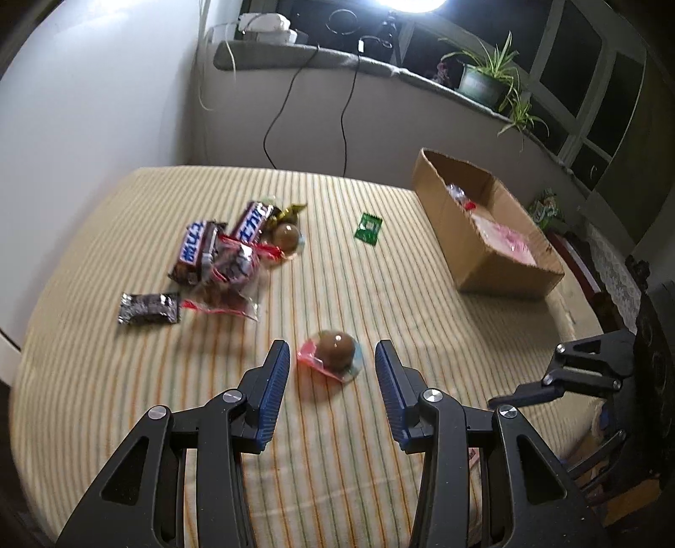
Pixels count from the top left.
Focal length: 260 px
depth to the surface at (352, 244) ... 26.4 cm
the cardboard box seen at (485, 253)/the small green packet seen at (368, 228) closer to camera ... The cardboard box
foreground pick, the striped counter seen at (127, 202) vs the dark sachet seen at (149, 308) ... The dark sachet
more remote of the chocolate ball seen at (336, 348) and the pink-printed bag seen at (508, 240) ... The pink-printed bag
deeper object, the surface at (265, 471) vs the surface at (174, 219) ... The surface at (174, 219)
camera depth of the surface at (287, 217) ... 24.8 cm
